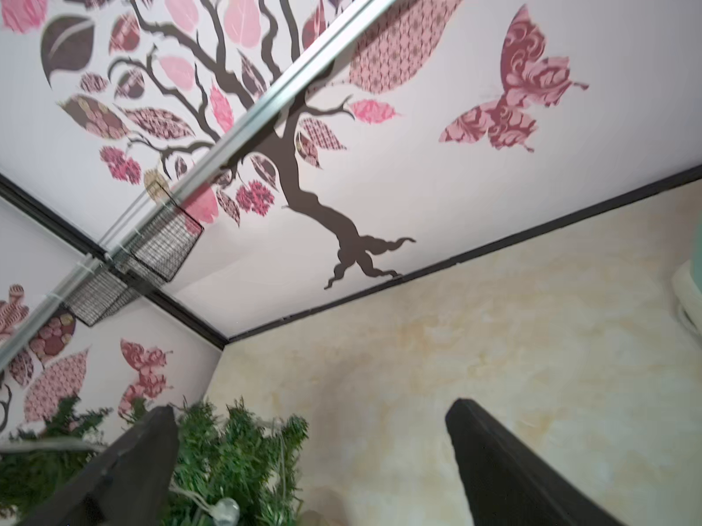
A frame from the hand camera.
**Which lies at a shorter distance from the camera: the tree located at (240, 450) or the spot at (529, 473)?**
The spot at (529, 473).

**Tell me how far into the scene the globe bulb located at (225, 508) sits, measured from the camera.**
23.9 centimetres.

**Could you tell me how far apart the globe bulb located at (225, 508) and the tree located at (240, 450) really are?**
4.9 centimetres.

**Please determine how far apart the spot at (484, 471) and the spot at (198, 397) are.**
97.9 centimetres.

**Which one is closer up, the spot at (468, 239) or the spot at (651, 107)?**
The spot at (651, 107).

**Estimate how far from the lens the spot at (398, 315) is.**
61.0 centimetres.

